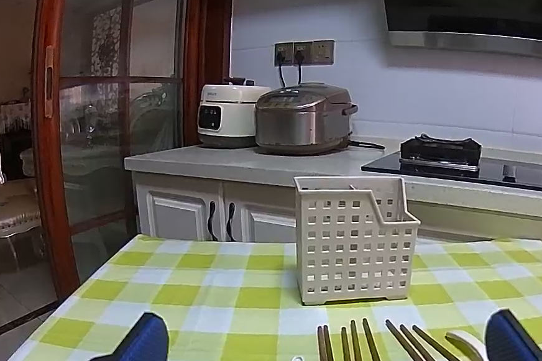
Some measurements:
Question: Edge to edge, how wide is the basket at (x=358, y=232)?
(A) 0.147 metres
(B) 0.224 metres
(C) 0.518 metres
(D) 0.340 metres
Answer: A

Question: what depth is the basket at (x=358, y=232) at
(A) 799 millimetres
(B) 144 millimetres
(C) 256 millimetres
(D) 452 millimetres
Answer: D

